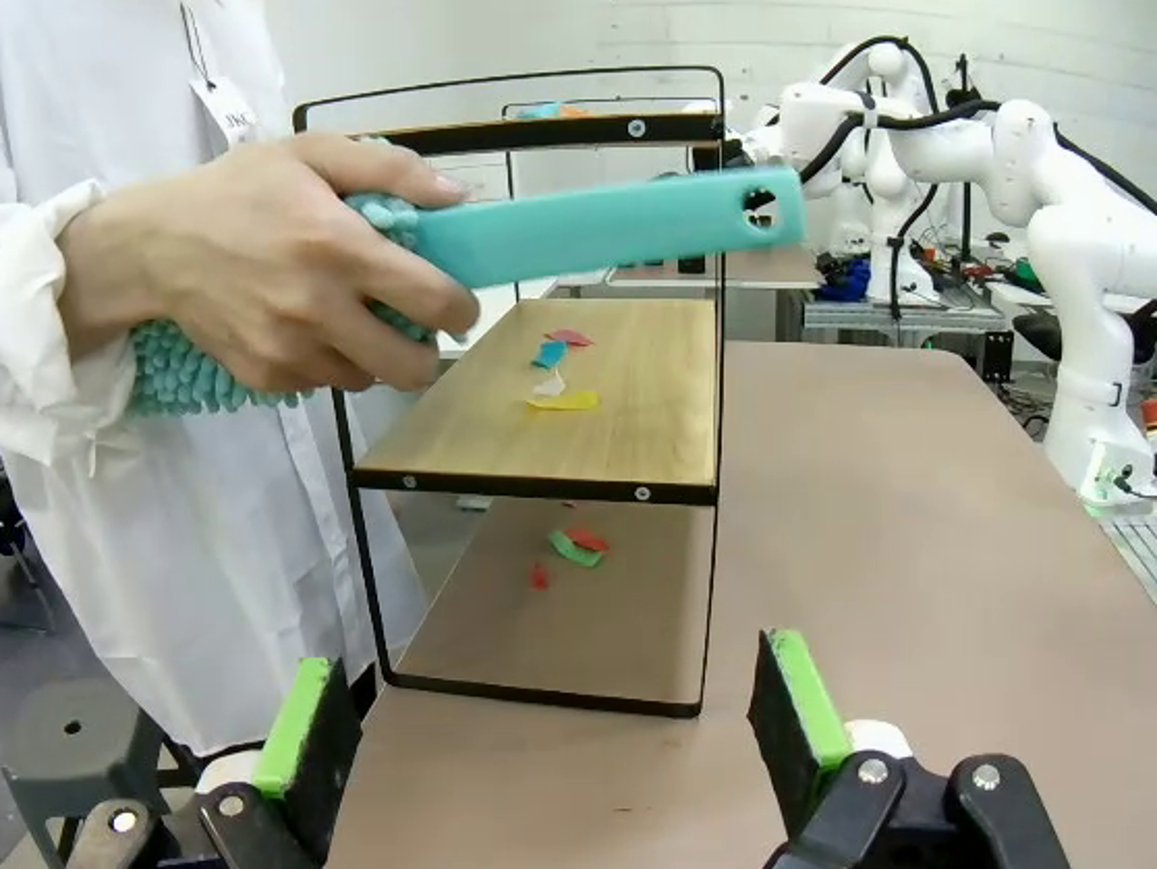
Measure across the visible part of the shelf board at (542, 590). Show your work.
Real span: about 20.4 cm
Endpoints: (447, 581), (707, 608)
Span in the image = sqrt((707 - 447)^2 + (608 - 581)^2) = 261 px
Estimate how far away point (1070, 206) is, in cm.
75.7
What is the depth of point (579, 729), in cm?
43.2
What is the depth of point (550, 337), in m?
0.615
